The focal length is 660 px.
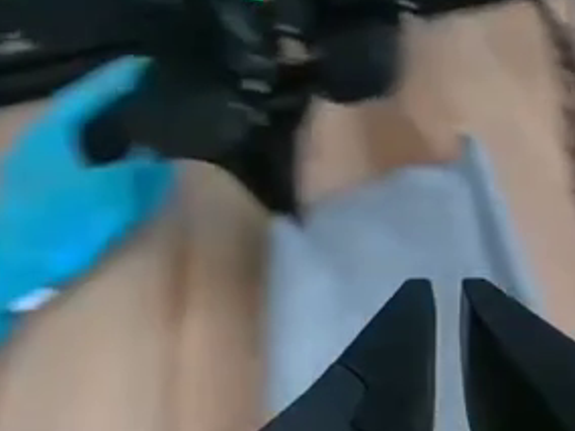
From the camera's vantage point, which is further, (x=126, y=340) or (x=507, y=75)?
(x=507, y=75)

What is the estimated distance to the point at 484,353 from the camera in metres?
0.083

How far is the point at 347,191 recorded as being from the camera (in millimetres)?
427

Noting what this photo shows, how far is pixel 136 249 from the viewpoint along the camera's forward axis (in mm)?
431

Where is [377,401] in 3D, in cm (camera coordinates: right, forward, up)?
(0.9, 6.5, -1.8)

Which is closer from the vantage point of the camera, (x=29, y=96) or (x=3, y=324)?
(x=3, y=324)

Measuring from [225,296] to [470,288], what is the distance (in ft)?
0.961

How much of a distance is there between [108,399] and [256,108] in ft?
0.555

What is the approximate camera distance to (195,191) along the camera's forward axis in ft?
1.523

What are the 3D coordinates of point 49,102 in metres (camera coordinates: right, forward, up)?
(-0.206, 0.611, 0.101)

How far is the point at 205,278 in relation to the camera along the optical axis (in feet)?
1.298

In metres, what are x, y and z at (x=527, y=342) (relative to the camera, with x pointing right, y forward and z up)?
(0.029, 0.077, -0.016)

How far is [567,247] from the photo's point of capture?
0.346 m

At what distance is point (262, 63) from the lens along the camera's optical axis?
0.885ft

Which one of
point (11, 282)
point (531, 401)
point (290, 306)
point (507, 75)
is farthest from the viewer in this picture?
point (507, 75)

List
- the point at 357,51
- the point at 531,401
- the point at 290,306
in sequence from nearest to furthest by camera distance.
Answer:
the point at 531,401, the point at 357,51, the point at 290,306

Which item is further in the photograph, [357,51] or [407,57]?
[407,57]

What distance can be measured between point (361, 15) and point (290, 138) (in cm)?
7.3

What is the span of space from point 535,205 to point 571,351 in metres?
0.326

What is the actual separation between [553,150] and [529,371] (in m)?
0.378

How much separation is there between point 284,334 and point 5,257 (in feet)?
0.601

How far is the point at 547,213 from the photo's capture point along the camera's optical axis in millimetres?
369

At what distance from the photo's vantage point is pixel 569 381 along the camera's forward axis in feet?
0.217
